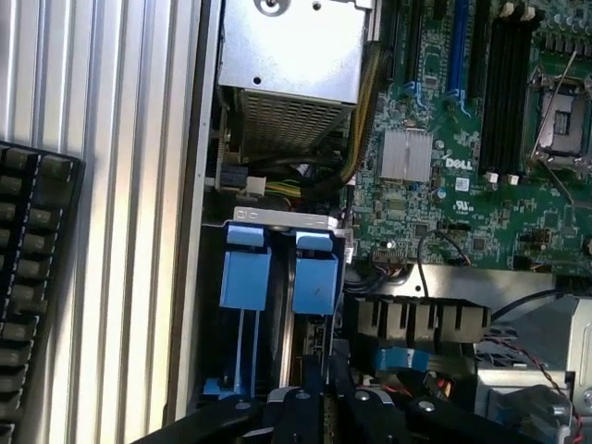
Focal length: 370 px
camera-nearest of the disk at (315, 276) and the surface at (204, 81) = the surface at (204, 81)
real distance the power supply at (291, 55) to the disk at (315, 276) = 9.9 cm
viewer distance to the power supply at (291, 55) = 15.7 cm
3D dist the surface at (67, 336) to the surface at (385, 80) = 34.7 cm
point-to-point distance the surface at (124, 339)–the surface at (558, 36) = 48.0 cm
